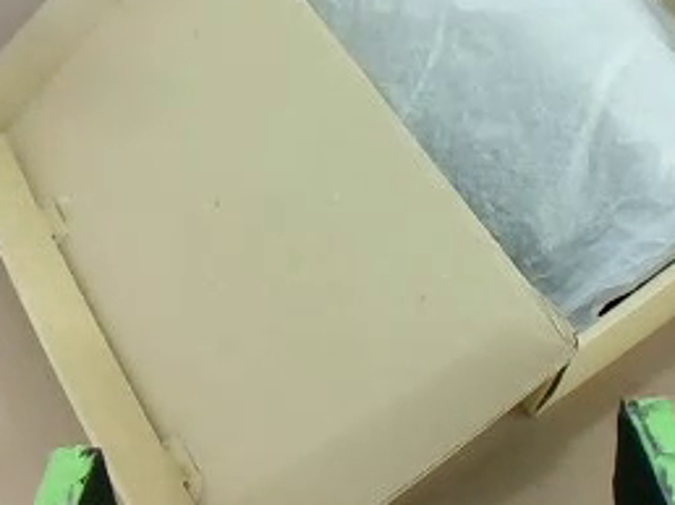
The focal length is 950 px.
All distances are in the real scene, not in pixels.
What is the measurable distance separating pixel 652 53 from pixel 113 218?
29.2 centimetres

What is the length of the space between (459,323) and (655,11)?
0.658ft

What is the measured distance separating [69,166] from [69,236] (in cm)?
4.0

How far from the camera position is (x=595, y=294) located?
42.0cm

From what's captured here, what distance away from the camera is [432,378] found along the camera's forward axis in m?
0.40

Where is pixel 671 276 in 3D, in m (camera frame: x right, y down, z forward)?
(0.142, 0.012, 0.392)

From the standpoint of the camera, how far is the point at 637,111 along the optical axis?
413 millimetres

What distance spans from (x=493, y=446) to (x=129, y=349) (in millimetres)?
196

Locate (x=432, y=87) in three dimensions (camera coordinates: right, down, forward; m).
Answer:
(0.048, -0.082, 0.470)

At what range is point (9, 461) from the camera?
20.14 inches

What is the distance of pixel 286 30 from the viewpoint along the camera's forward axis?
0.43m

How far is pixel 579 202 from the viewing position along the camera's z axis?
42.3cm

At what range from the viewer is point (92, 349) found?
497 millimetres

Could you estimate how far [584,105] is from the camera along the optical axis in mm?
420

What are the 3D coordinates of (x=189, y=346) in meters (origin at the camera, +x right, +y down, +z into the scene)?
(-0.074, 0.048, 0.477)

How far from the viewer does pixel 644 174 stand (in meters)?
0.41
